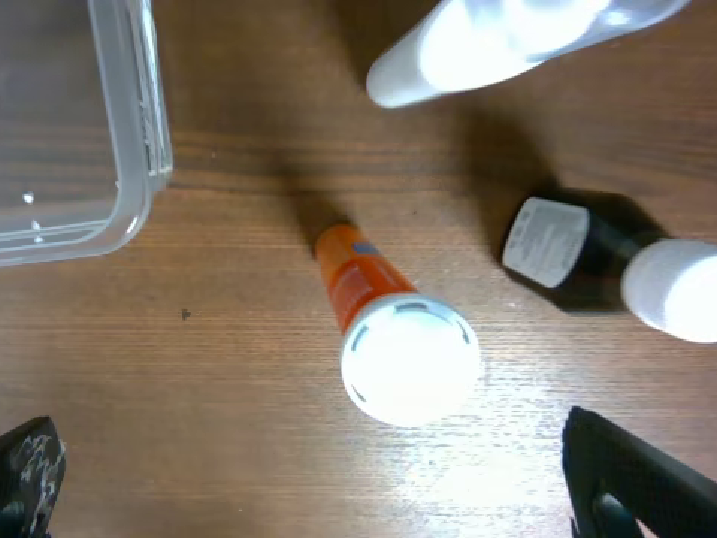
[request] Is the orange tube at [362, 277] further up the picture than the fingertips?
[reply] Yes.
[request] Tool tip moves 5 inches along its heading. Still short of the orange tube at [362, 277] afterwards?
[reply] No.
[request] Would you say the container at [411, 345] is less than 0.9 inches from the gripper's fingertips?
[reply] No.
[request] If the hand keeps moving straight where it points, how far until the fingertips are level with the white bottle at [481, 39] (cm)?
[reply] Approximately 7.9 centimetres.
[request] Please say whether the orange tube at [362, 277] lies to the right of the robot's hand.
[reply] Yes.
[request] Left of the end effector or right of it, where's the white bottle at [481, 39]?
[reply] Right.
